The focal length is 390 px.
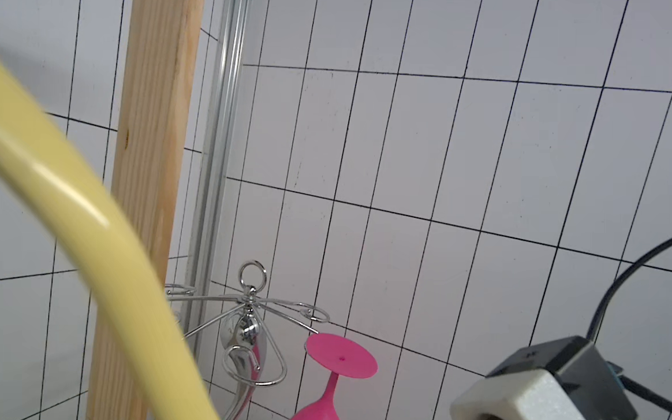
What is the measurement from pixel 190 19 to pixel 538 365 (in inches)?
9.57

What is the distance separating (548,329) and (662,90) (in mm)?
267

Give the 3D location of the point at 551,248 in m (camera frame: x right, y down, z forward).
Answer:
(0.248, 0.046, 0.500)

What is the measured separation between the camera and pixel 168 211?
24.6cm

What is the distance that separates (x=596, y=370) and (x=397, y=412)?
466 mm

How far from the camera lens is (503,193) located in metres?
0.515

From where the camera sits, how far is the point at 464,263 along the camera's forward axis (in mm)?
523

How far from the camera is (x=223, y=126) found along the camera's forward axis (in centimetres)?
59.6

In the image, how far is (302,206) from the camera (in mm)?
580

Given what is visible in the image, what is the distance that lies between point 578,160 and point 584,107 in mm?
55

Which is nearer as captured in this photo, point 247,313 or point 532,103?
point 247,313

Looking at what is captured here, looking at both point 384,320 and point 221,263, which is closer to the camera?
point 384,320

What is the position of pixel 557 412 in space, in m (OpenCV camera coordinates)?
(0.060, 0.053, 0.113)

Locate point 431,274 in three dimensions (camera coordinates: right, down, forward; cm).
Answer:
(12.2, 8.2, 53.2)

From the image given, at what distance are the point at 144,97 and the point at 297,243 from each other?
1.200 feet

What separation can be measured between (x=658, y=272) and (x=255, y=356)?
1.462 feet

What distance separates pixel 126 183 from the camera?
0.243 metres

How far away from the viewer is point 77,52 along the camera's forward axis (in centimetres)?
37.7

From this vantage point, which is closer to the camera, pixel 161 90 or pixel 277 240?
pixel 161 90

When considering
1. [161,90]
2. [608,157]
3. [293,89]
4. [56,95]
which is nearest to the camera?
[161,90]

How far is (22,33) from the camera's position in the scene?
324mm

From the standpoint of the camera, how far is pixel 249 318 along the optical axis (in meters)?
0.401

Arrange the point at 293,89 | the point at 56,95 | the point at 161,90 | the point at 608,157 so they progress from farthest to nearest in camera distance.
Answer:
the point at 293,89 > the point at 608,157 > the point at 56,95 > the point at 161,90
